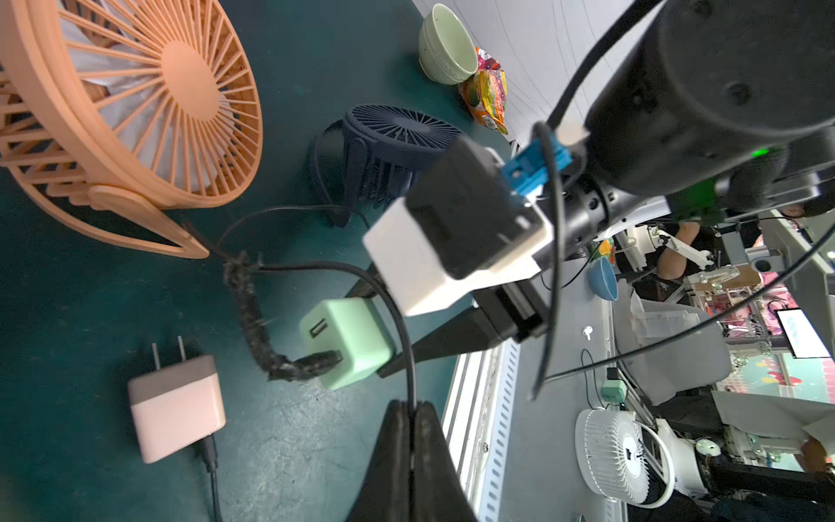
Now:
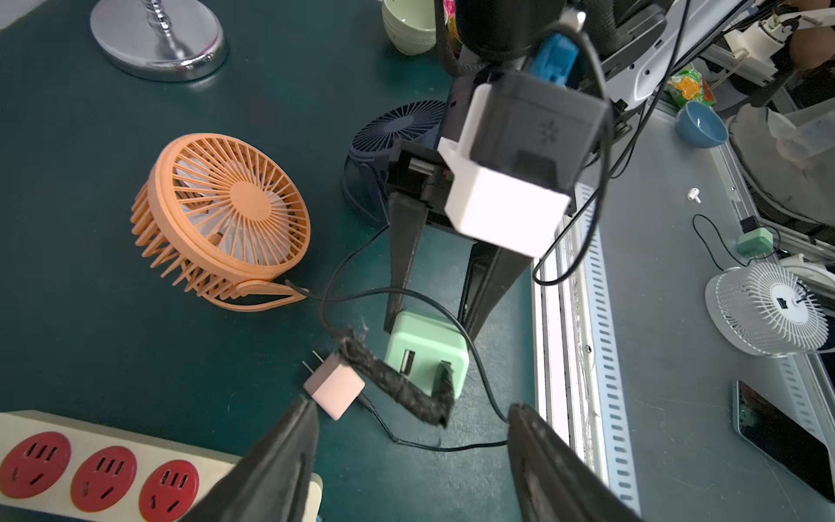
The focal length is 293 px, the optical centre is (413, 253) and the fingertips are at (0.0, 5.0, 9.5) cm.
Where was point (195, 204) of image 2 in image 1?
[89, 34]
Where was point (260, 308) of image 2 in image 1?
[116, 241]
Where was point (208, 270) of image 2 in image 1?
[52, 131]
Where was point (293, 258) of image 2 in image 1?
[216, 196]
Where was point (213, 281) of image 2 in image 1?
[50, 156]
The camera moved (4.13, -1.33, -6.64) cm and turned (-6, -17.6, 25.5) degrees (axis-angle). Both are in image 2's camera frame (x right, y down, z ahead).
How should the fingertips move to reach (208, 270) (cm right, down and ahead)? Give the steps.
In image 1: (52, 131)
Lens distortion: small, but non-square pixels can throw off triangulation
Depth by eye ≈ 22.0 cm
Right of the camera = (x − centre x) × depth / focal length = (208 − 413) × 22.0 / 293 = -15.4 cm
Down from the camera = (y − centre y) × depth / focal length = (270 − 253) × 22.0 / 293 = 1.3 cm
Offset = (right, down, depth) − fingertips = (-15.4, 1.3, 22.0) − (0.0, 5.0, 9.5) = (-15.4, -3.7, 12.5) cm
Is that point where the fingertips would close? no
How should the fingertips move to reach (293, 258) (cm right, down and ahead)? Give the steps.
In image 1: (216, 196)
Lens distortion: small, but non-square pixels can throw off triangulation
Depth by eye ≈ 26.7 cm
Right of the camera = (x − centre x) × depth / focal length = (293 − 413) × 26.7 / 293 = -10.9 cm
Down from the camera = (y − centre y) × depth / focal length = (258 − 253) × 26.7 / 293 = 0.5 cm
Offset = (right, down, depth) − fingertips = (-10.9, 0.5, 26.7) − (0.0, 5.0, 9.5) = (-10.9, -4.5, 17.2) cm
Is that point where the fingertips would close? no
